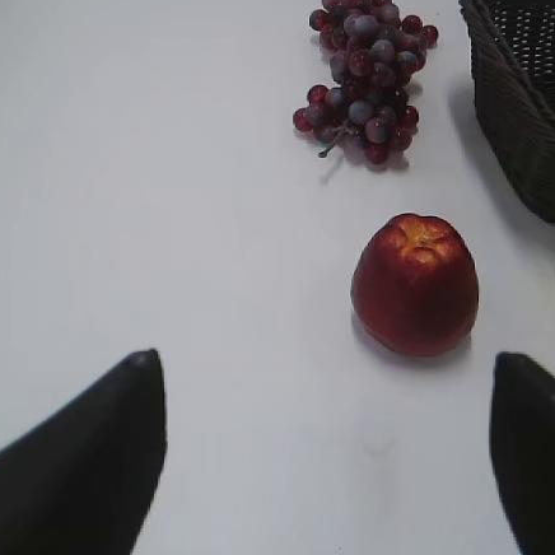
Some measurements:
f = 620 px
After flipping this image so left swaps with right, is the apple on the left or right?

left

To drag the apple toward the centre of the photo, which way should it be pulled, right or left?

left

In standard image coordinates, where y grows downward, which of the apple or the grapes located at x=367, y=71 has the larger y value?

the apple

